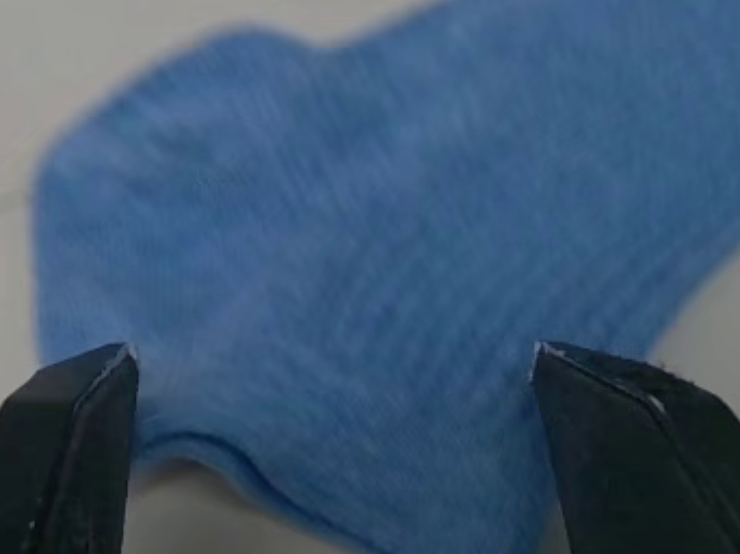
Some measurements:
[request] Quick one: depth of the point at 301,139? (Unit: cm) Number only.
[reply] 12.9
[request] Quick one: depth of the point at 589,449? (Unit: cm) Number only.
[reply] 8.7
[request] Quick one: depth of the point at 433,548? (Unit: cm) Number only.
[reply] 9.8
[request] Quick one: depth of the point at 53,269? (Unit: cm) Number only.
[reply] 12.1
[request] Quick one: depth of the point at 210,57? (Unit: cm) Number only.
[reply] 14.1
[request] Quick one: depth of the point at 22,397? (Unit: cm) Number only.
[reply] 7.3
